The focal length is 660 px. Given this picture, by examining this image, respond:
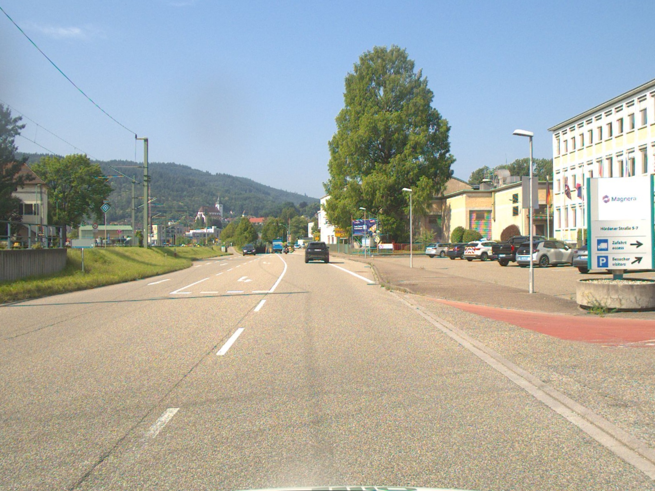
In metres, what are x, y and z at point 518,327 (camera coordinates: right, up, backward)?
(3.47, -1.43, -12.02)

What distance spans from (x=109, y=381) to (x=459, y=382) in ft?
12.9

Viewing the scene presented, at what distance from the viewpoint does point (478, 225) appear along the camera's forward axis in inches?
3005

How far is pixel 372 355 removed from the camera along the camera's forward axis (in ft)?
30.5

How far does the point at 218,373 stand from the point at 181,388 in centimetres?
99

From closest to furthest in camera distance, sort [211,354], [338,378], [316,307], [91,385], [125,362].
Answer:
[91,385] < [338,378] < [125,362] < [211,354] < [316,307]

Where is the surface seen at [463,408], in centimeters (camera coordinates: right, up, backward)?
(131, -149, -636)

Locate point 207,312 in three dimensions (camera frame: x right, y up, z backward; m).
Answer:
(-2.73, -1.45, -15.02)

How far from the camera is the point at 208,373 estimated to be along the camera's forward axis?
7.95 m

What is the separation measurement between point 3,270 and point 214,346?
15.8 meters

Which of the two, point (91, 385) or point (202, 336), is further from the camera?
point (202, 336)

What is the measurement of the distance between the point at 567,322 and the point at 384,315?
12.3 feet

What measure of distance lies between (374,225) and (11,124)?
3897cm

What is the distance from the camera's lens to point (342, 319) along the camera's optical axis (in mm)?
13673

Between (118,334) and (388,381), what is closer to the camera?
(388,381)

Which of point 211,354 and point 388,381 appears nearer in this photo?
point 388,381

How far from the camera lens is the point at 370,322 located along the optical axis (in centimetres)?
1316

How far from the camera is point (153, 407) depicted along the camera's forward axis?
6140mm

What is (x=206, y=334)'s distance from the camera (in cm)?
1125

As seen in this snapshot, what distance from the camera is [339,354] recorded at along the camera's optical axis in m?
9.31

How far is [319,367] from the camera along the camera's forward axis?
27.5 feet

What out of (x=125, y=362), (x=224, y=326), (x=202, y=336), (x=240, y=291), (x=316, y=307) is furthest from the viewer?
(x=240, y=291)

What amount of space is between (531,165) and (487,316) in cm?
685
